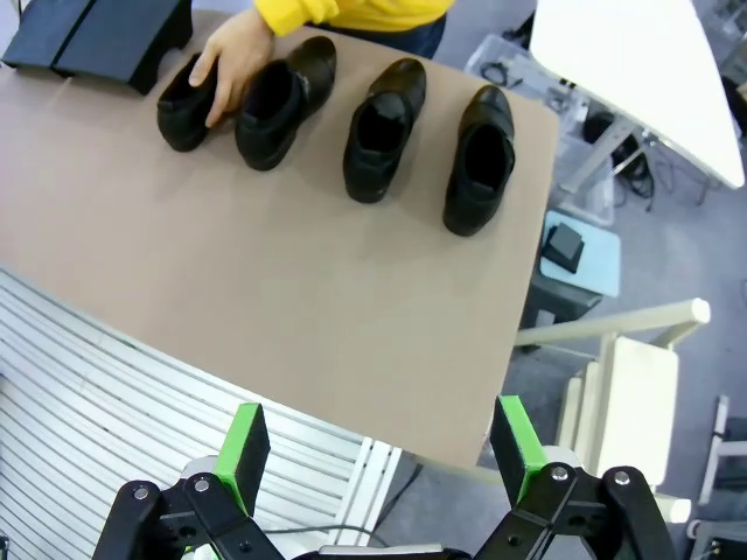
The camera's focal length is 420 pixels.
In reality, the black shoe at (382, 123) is 75 millimeters wide.
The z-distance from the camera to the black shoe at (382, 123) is 535 millimeters.
